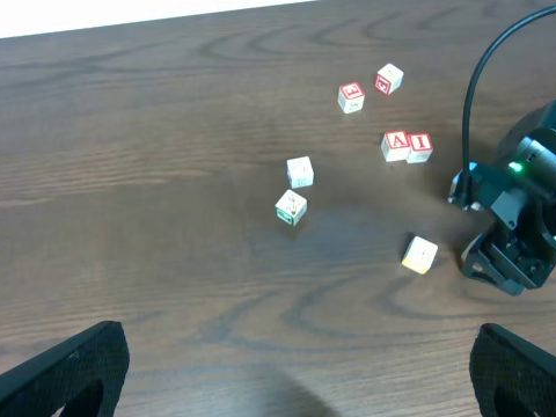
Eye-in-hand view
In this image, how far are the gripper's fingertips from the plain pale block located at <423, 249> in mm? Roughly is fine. About 392 mm.
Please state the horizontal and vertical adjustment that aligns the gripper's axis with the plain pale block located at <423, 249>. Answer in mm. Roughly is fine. 154 mm to the right, 173 mm down.
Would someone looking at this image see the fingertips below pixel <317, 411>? No.
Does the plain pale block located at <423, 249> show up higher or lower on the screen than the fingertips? Higher.
